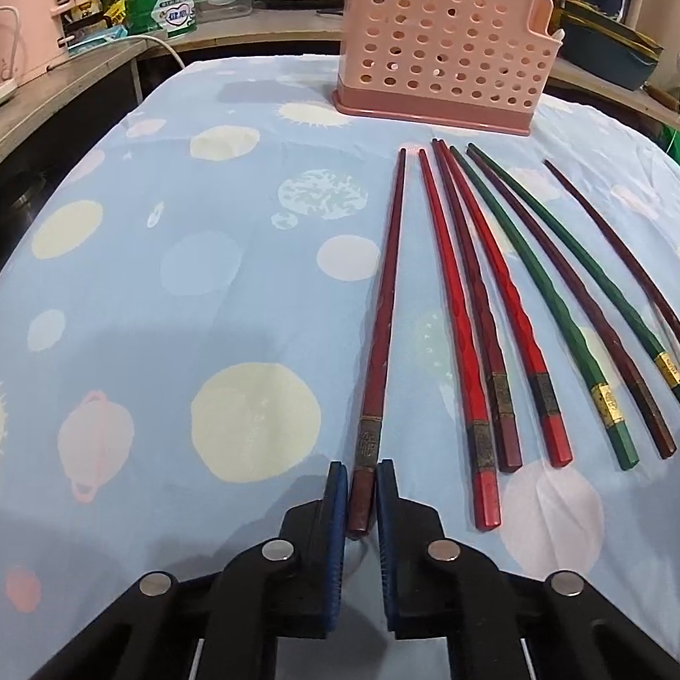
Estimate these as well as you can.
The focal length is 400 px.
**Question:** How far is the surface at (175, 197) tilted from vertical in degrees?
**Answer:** Approximately 90 degrees.

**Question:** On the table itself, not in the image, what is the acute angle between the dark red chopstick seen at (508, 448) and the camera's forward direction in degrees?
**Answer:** Approximately 8 degrees.

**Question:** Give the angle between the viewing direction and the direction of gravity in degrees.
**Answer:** Approximately 35 degrees.

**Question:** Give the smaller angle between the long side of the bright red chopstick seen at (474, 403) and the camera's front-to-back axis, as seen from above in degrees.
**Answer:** Approximately 7 degrees.

